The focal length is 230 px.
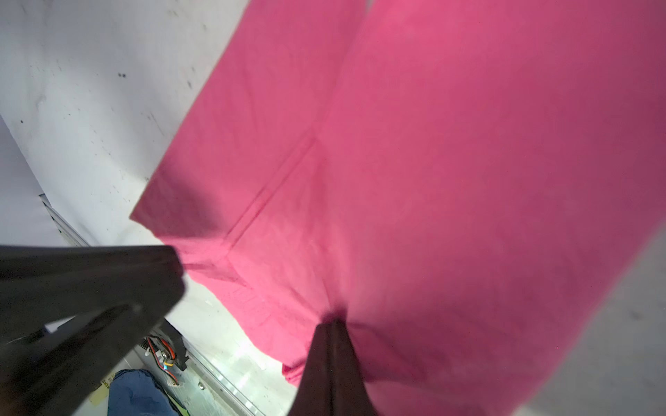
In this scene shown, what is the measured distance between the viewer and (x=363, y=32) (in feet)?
0.155

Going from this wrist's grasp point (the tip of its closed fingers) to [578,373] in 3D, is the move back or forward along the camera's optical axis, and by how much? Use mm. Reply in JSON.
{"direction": "back", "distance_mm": 39}

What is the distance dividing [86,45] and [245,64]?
0.383ft

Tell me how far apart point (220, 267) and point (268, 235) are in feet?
0.138

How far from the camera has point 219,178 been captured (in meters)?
0.085

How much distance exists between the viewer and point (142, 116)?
11.2 centimetres

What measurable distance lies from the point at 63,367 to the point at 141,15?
0.373 ft

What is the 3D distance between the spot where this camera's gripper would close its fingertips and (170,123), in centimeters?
10.6

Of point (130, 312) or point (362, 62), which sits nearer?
point (362, 62)

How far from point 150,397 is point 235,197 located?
0.689 metres

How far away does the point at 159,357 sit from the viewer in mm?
287

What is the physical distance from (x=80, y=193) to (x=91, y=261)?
252 mm

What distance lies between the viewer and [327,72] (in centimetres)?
5.3

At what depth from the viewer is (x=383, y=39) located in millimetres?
46

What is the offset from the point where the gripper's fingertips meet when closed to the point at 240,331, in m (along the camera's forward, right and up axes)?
(0.062, -0.058, -0.031)

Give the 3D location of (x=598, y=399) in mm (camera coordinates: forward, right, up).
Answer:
(56, 64, -44)

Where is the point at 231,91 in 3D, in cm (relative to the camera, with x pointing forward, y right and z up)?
(6.7, -2.8, 2.9)

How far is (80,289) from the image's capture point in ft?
0.221

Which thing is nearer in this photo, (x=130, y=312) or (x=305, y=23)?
(x=305, y=23)

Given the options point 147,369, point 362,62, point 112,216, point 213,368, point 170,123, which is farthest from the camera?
point 147,369

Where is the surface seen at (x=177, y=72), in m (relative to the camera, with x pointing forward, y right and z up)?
(0.085, -0.055, 0.044)

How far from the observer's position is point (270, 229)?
0.084 meters

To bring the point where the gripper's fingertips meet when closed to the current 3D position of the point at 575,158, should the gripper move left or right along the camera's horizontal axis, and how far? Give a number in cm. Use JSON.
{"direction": "right", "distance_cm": 4.5}

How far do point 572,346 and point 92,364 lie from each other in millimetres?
134

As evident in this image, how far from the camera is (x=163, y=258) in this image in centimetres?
8.4

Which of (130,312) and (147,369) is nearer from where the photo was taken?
(130,312)

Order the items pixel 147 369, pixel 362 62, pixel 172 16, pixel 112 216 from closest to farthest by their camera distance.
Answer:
1. pixel 362 62
2. pixel 172 16
3. pixel 112 216
4. pixel 147 369
